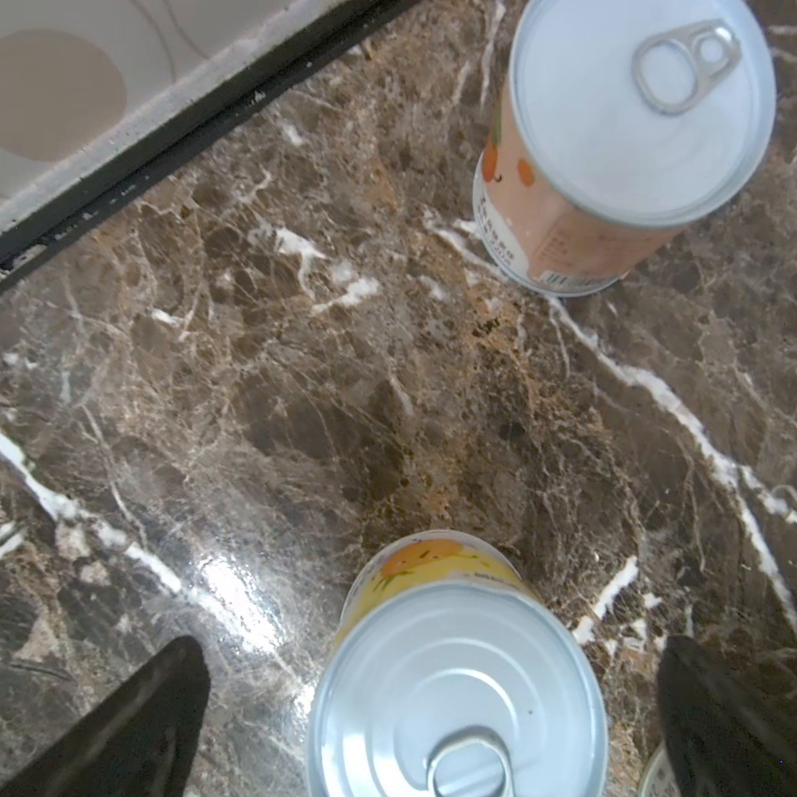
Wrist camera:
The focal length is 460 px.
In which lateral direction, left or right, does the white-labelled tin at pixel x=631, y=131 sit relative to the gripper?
right
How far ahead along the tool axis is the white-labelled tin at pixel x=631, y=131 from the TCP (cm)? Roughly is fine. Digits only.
8
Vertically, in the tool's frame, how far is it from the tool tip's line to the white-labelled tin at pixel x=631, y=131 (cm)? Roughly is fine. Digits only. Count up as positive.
+10
